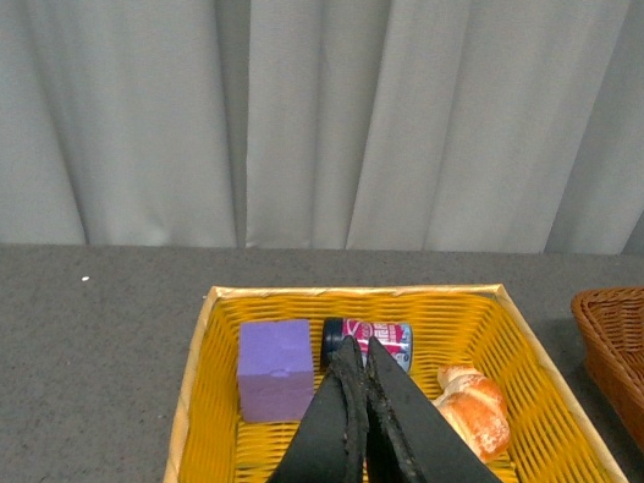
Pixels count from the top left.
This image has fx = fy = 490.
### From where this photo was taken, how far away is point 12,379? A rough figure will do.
16 inches

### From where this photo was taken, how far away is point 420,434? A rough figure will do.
3 inches

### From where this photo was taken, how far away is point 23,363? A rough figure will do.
17 inches

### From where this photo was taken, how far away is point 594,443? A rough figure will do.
13 inches

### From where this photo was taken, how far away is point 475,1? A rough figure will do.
19 inches

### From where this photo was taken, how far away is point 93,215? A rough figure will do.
23 inches

